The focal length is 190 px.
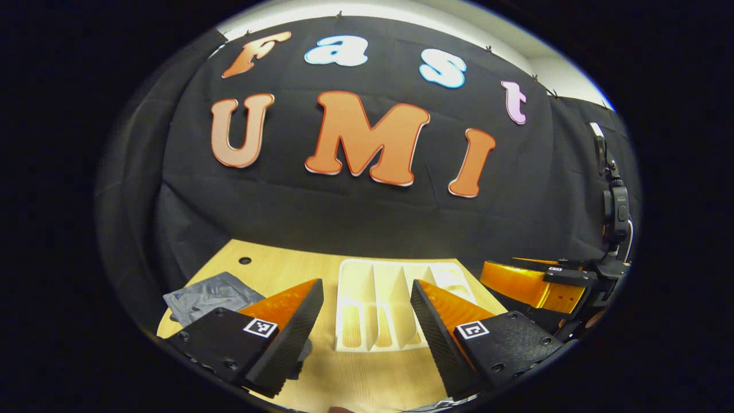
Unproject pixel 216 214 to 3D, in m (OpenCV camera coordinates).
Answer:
(-0.646, 0.022, 0.597)

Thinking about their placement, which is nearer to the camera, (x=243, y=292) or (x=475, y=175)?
(x=243, y=292)

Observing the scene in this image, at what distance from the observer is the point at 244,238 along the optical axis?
681mm

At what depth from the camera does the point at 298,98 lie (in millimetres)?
431

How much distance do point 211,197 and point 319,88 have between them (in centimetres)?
61.9

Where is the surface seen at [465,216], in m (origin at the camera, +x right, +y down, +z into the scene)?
(0.411, 0.029, 0.682)

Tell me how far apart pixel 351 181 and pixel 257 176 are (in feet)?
1.112

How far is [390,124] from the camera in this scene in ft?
1.652

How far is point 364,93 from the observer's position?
441 millimetres

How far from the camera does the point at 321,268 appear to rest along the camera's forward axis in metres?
0.653

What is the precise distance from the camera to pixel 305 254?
28.23 inches

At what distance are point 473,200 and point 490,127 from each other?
33.0cm

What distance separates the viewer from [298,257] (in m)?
0.690

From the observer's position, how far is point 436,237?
2.431 feet

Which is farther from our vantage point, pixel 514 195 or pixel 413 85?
pixel 514 195

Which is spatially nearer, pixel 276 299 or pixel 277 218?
pixel 276 299

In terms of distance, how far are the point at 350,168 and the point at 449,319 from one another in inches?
21.44

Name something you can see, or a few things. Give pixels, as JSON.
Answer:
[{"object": "empty-slotted rack", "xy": [396, 304]}]
